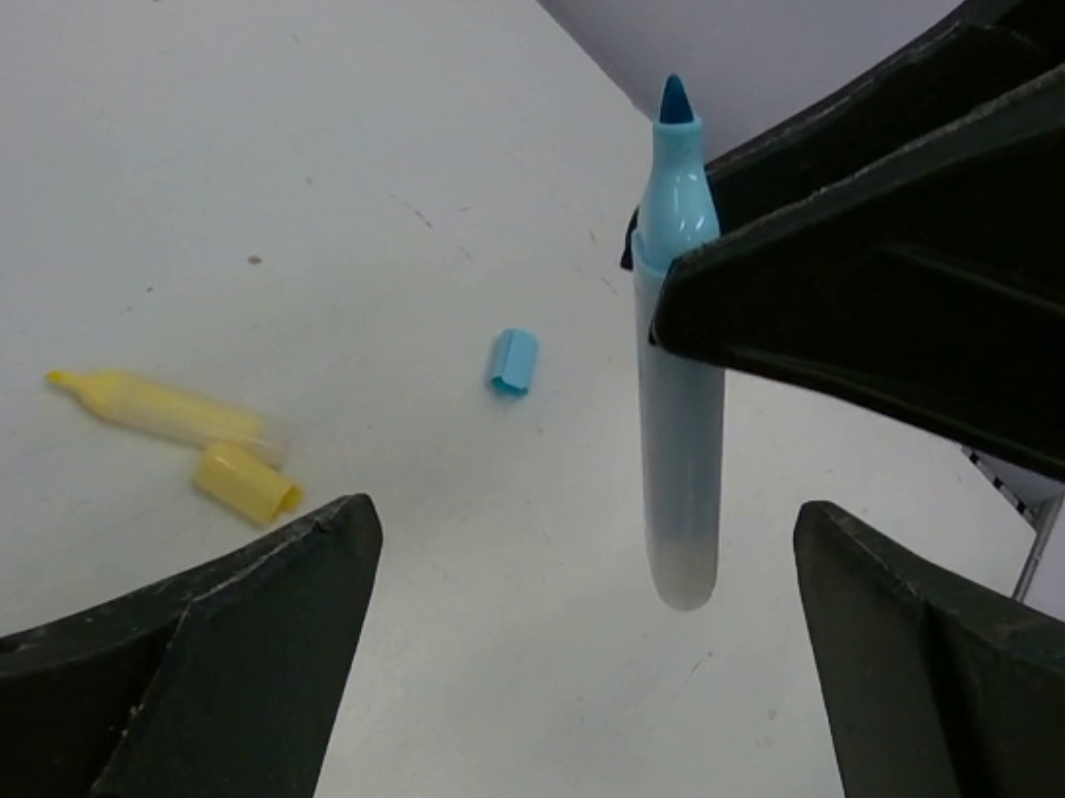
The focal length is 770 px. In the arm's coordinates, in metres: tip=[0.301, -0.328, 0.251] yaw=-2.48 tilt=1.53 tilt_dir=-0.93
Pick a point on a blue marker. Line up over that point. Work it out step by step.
Blue marker: at (679, 392)
Where the gripper would land: (335, 767)
Offset right in the image ≈ 0.001 m
Offset up in the image ≈ 0.007 m
Image right, in the arm's axes = (cos(yaw), sin(yaw)) = (cos(-2.48), sin(-2.48)) = (-0.789, -0.614)
Image up, in the arm's axes = (-sin(yaw), cos(yaw)) = (0.614, -0.789)
Move = offset right * image right + offset up * image up = 0.001 * (-0.789, -0.614) + 0.007 * (0.614, -0.789) = (0.004, -0.006) m
Target = tip + move = (0.301, -0.328) + (0.004, -0.006) = (0.305, -0.334) m
Length of the move = sqrt(0.004^2 + (-0.006)^2) = 0.007 m
Lined up before the move (within 0.02 m)? 0.007 < 0.02, so yes
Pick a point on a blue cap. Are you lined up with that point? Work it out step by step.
Blue cap: at (514, 362)
Where the gripper would land: (335, 767)
Offset right in the image ≈ 0.049 m
Offset up in the image ≈ 0.221 m
Image right, in the arm's axes = (cos(yaw), sin(yaw)) = (cos(-2.48), sin(-2.48)) = (-0.789, -0.614)
Image up, in the arm's axes = (-sin(yaw), cos(yaw)) = (0.614, -0.789)
Move = offset right * image right + offset up * image up = 0.049 * (-0.789, -0.614) + 0.221 * (0.614, -0.789) = (0.097, -0.204) m
Target = tip + move = (0.301, -0.328) + (0.097, -0.204) = (0.398, -0.532) m
Length of the move = sqrt(0.097^2 + (-0.204)^2) = 0.226 m
Lined up (within 0.02 m)? 0.226 >= 0.02, so no
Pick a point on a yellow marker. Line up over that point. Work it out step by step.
Yellow marker: at (124, 398)
Where the gripper would land: (335, 767)
Offset right in the image ≈ -0.126 m
Offset up in the image ≈ 0.135 m
Image right, in the arm's axes = (cos(yaw), sin(yaw)) = (cos(-2.48), sin(-2.48)) = (-0.789, -0.614)
Image up, in the arm's axes = (-sin(yaw), cos(yaw)) = (0.614, -0.789)
Move = offset right * image right + offset up * image up = -0.126 * (-0.789, -0.614) + 0.135 * (0.614, -0.789) = (0.182, -0.029) m
Target = tip + move = (0.301, -0.328) + (0.182, -0.029) = (0.483, -0.357) m
Length of the move = sqrt(0.182^2 + (-0.029)^2) = 0.184 m
Lined up before the move (within 0.02 m)? 0.184 >= 0.02, so no
